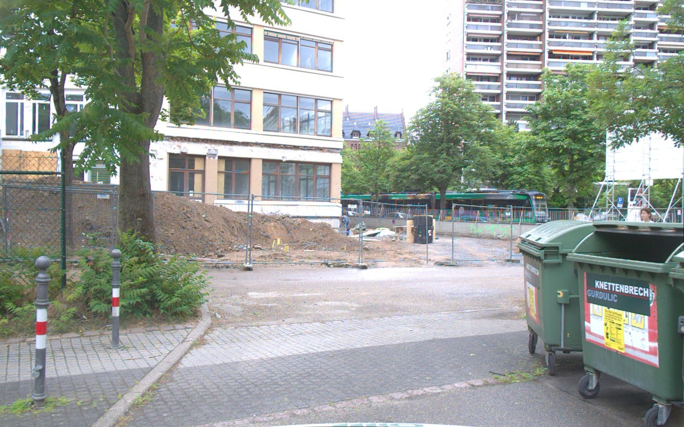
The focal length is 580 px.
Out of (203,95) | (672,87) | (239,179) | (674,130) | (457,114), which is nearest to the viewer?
(203,95)

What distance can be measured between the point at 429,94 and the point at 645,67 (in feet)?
124

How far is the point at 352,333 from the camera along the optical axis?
763 centimetres

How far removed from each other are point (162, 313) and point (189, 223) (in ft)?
46.1

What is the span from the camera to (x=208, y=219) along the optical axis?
75.6ft

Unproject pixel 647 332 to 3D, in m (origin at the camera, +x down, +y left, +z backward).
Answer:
(0.87, -2.24, -4.29)

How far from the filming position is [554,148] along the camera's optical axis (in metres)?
38.1

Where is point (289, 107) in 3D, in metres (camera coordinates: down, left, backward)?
(-6.42, 3.83, -37.72)

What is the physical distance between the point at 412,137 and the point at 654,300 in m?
45.4

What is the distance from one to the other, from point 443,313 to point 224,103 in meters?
34.9

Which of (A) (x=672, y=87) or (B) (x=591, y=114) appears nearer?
(A) (x=672, y=87)

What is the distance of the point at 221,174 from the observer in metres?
35.6

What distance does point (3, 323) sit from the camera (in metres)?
6.89

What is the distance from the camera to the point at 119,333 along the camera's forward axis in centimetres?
686

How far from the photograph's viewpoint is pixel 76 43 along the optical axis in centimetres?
660

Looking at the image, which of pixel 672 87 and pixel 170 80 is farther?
pixel 672 87

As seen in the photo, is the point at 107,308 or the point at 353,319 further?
the point at 353,319

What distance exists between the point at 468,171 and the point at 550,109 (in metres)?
9.16

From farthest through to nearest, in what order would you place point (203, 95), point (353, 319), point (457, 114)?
1. point (457, 114)
2. point (353, 319)
3. point (203, 95)

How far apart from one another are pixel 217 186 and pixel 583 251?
3184 cm

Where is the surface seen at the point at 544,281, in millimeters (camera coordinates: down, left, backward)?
(700, -2015, -5902)

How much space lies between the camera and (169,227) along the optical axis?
2037 cm

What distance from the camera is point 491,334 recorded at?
25.0 feet
